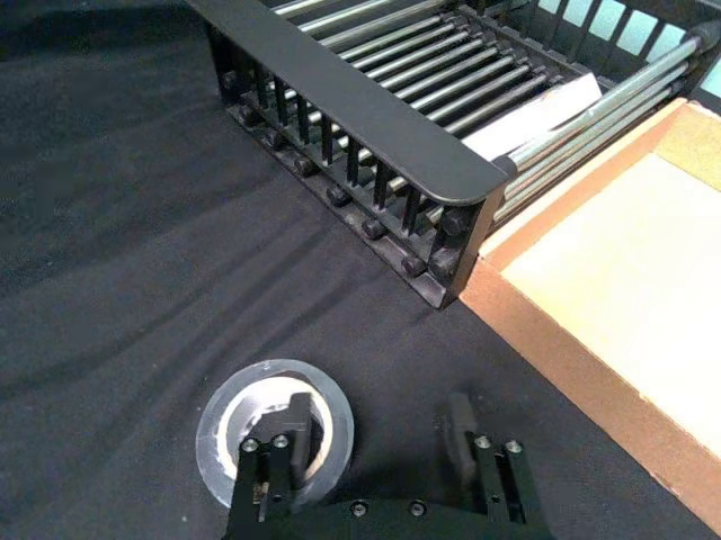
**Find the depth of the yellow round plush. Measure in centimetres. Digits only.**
no yellow round plush in this image

**How far do you reckon the spot at pixel (x=124, y=179) is from the spot at pixel (x=664, y=159), in centimetres? Digits only.**
35.8

**Is the spot at pixel (x=606, y=213) nearer than 50 cm to the camera or not?**
yep

